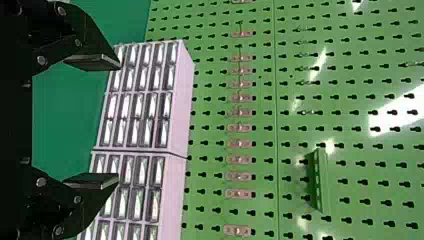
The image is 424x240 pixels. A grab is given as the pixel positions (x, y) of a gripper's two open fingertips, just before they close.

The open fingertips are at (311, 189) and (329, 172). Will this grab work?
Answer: Yes

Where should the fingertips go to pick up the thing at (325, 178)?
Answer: [[311, 179], [328, 181]]

